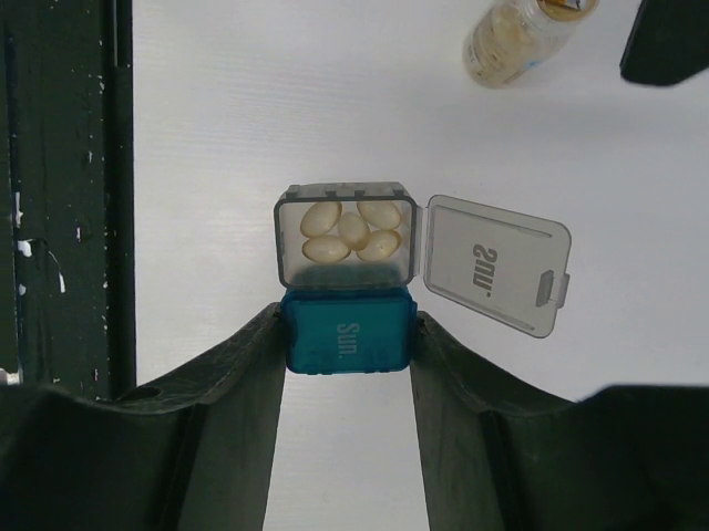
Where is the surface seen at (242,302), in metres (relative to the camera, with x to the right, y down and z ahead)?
(-0.084, 0.028, 0.318)

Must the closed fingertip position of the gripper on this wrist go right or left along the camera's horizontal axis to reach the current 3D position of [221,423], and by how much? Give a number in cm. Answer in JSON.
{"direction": "left", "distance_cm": 2.2}

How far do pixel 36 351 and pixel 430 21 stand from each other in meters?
0.367

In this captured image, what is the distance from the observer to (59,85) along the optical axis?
0.953 feet

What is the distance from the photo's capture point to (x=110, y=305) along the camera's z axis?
1.019 ft

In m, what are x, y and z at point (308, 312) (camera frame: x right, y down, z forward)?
(-0.014, 0.014, 0.124)

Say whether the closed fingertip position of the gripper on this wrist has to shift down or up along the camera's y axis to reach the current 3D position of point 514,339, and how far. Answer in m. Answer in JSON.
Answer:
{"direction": "down", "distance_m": 0.040}

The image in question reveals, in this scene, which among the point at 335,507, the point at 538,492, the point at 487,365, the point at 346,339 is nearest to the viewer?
the point at 538,492

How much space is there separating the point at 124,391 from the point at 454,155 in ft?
0.987

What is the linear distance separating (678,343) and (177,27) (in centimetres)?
45.1

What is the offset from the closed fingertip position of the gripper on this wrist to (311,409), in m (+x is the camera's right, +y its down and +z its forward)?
(-0.031, 0.093, 0.181)

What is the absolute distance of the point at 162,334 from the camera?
0.315 m

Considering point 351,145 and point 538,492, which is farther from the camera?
point 351,145

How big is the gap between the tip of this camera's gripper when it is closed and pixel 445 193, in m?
0.198

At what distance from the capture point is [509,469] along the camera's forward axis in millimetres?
55

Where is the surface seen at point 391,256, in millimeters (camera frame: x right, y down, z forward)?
(10, -3, 124)

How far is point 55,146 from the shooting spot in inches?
11.59

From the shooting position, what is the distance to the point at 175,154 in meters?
0.303

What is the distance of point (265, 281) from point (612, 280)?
26.9 centimetres

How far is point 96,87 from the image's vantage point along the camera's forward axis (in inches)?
11.52

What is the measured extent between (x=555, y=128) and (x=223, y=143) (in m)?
0.244

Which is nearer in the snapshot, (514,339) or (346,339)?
(346,339)

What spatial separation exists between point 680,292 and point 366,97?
0.294 metres

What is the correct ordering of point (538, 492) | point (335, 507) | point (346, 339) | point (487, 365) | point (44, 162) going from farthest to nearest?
point (335, 507) → point (44, 162) → point (346, 339) → point (487, 365) → point (538, 492)

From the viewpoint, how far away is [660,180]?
0.335m

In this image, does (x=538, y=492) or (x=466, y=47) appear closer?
(x=538, y=492)

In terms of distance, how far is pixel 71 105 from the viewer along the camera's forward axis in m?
0.293
